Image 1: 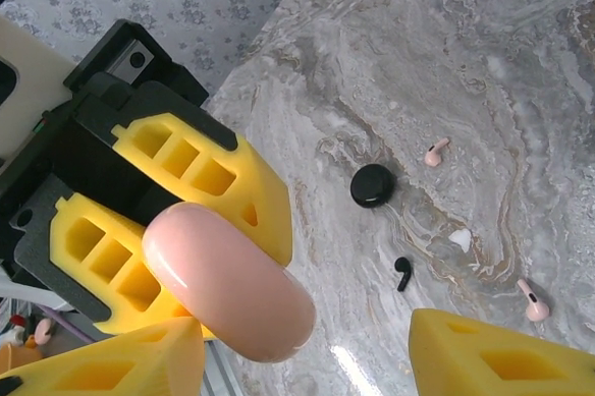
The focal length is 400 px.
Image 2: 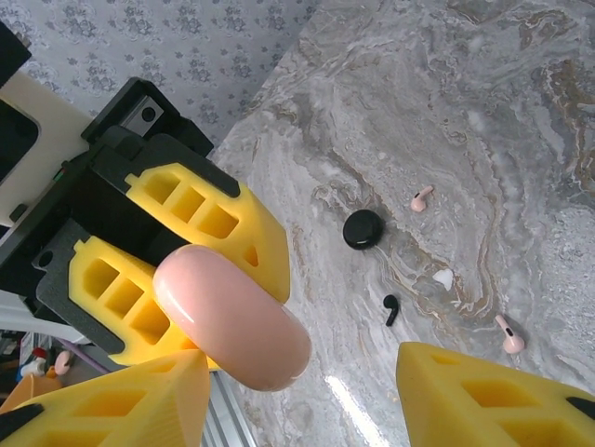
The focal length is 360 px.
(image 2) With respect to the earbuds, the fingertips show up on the left side of the frame.
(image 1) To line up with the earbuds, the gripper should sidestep right.
